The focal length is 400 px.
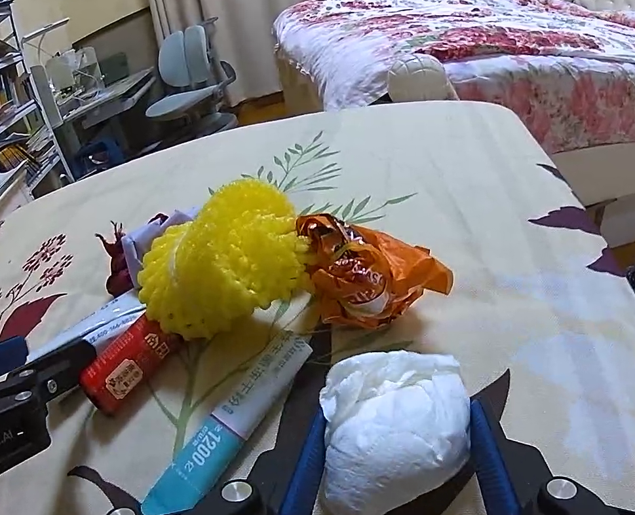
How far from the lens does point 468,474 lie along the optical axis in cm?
10.9

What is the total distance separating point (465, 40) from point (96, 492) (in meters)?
0.760

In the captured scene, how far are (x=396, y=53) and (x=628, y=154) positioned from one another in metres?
0.620

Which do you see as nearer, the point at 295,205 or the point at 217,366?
the point at 217,366

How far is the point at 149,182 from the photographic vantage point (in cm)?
37.1

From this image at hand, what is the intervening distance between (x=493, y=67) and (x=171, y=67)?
7.387 ft

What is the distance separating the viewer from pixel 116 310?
194 mm

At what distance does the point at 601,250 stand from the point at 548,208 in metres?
0.044

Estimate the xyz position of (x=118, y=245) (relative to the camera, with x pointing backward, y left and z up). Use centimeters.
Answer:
(-22.7, 12.3, 1.1)

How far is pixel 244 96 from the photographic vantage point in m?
2.775

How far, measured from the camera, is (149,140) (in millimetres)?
2666

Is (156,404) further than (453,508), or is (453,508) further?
(156,404)

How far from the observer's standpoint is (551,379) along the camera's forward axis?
0.128 m

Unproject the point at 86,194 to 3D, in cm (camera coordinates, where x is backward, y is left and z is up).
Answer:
(-41.7, 27.5, 8.3)

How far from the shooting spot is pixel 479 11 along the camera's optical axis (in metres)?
1.070

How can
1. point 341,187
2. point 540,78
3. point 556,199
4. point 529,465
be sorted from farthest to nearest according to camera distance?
1. point 540,78
2. point 341,187
3. point 556,199
4. point 529,465

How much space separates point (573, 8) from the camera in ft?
4.999
